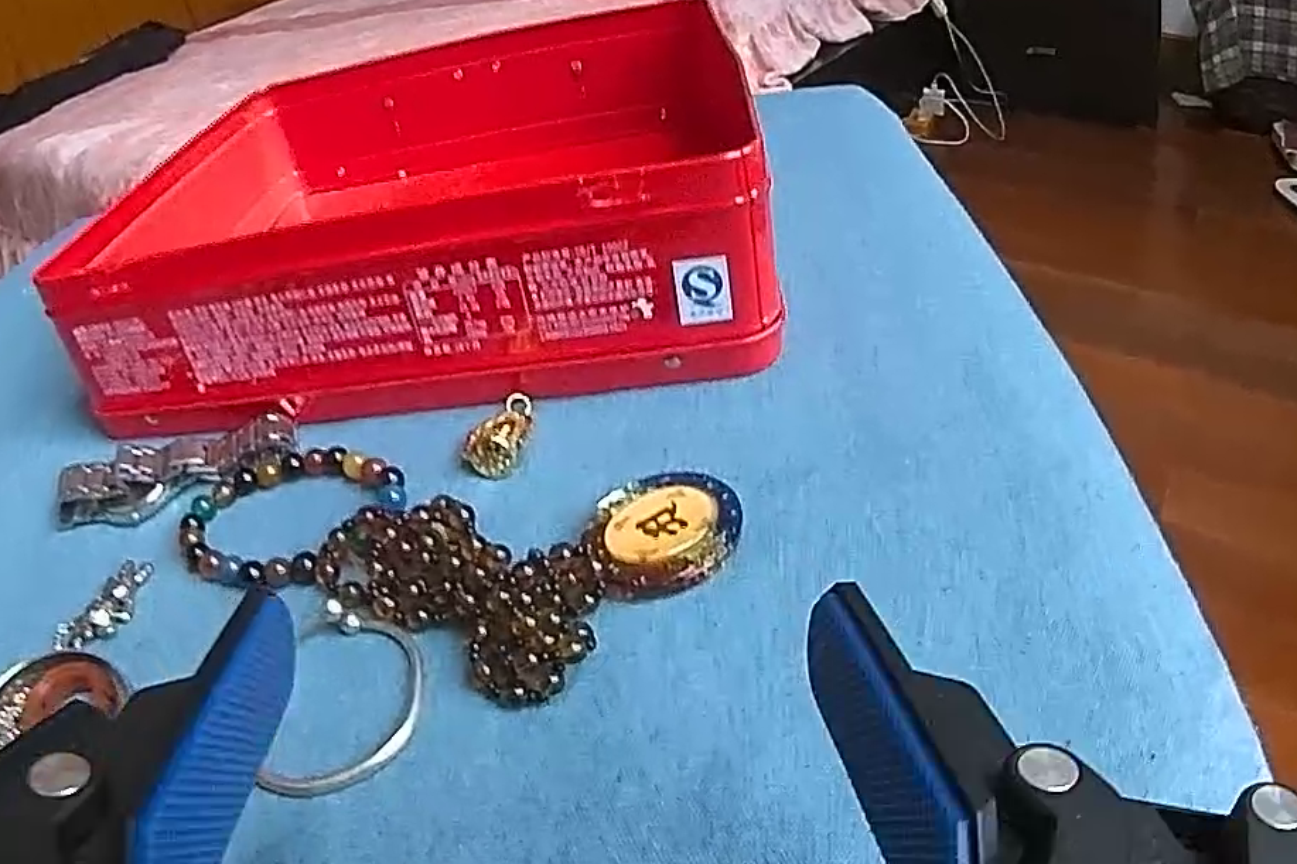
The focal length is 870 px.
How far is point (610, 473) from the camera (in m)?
0.225
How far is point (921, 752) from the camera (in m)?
0.075
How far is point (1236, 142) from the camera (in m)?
1.456
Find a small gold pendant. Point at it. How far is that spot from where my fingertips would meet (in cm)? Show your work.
Where the fingertips would meet: at (557, 609), depth ≈ 12.9 cm
Small gold pendant: at (491, 448), depth ≈ 23.0 cm
Forward = object depth − fingertip depth = 23.0 − 12.9 = 10.1 cm
Right of the fingertips ≈ -1.7 cm
Down from the fingertips ≈ -1.5 cm
Distance = √(forward² + right² + down²) = √(10.1² + (-1.7)² + (-1.5)²) = 10.4 cm
